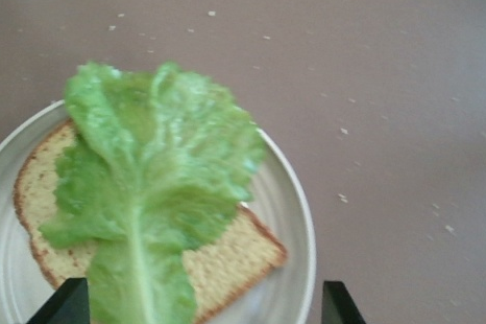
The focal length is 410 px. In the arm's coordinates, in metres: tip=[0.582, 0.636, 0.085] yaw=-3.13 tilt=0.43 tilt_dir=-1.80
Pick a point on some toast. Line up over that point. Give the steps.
Toast: at (224, 269)
Going straight down, the gripper lands at: (203, 284)
Error right in the picture ≈ 0.012 m
Error up in the picture ≈ 0.008 m
Picture right, in the arm's axes = (cos(yaw), sin(yaw)) = (cos(-3.13), sin(-3.13)) = (-1.000, -0.012)
Picture up, in the arm's axes = (-sin(yaw), cos(yaw)) = (0.012, -1.000)
Move = error right · picture right + error up · picture up = 0.012 · (-1.000, -0.012) + 0.008 · (0.012, -1.000) = (-0.012, -0.008) m
Target = tip + move = (0.582, 0.636) + (-0.012, -0.008) = (0.570, 0.628) m
Distance to move = √((-0.012)² + (-0.008)²) = 0.014 m
Lined up before the move (within 0.02 m)? 0.014 < 0.02, so yes
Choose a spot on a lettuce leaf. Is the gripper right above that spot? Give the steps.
Lettuce leaf: at (160, 166)
Going straight down, the gripper lands at: (203, 284)
Error right in the picture ≈ -0.023 m
Error up in the picture ≈ 0.059 m
Picture right, in the arm's axes = (cos(yaw), sin(yaw)) = (cos(-3.13), sin(-3.13)) = (-1.000, -0.012)
Picture up, in the arm's axes = (-sin(yaw), cos(yaw)) = (0.012, -1.000)
Move = error right · picture right + error up · picture up = -0.023 · (-1.000, -0.012) + 0.059 · (0.012, -1.000) = (0.024, -0.059) m
Target = tip + move = (0.582, 0.636) + (0.024, -0.059) = (0.606, 0.577) m
Distance to move = √(0.024² + (-0.059)²) = 0.064 m
Lined up (within 0.02 m)? 0.064 ≥ 0.02, so no
